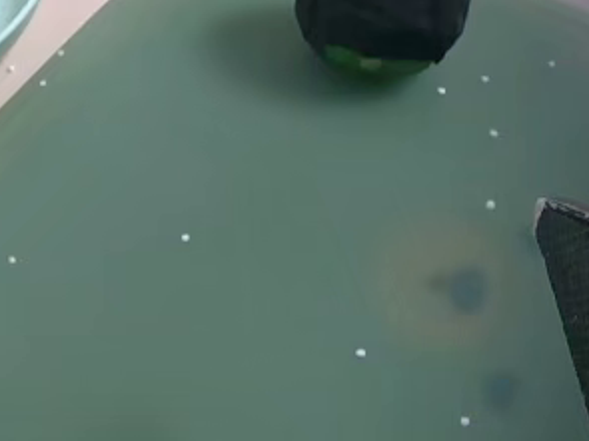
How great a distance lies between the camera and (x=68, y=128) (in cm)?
24.7

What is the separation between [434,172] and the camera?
249mm

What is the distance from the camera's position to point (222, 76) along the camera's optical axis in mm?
270

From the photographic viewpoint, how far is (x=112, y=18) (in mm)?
287

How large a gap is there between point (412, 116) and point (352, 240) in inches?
2.30

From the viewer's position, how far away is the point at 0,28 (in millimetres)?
270

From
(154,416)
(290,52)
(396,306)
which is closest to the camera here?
(154,416)

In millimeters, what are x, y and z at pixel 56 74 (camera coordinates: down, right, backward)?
(-50, -82, -264)

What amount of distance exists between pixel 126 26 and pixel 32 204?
0.299 ft

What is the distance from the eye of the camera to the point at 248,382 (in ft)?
0.642

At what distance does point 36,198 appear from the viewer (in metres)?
0.227

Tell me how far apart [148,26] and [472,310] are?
154mm

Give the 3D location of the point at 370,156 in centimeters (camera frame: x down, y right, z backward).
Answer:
(-2.0, 2.3, -25.1)

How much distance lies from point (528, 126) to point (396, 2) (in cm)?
6.1

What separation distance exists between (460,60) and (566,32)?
48mm

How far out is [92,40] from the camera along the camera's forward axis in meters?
0.278

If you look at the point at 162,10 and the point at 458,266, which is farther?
the point at 162,10

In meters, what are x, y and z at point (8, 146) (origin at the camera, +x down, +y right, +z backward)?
(-0.023, -0.090, -0.239)

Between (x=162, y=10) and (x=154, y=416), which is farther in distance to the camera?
(x=162, y=10)

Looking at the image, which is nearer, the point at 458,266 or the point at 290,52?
the point at 458,266

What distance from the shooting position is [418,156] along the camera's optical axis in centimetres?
25.3

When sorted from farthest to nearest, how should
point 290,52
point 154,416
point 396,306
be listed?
point 290,52 → point 396,306 → point 154,416
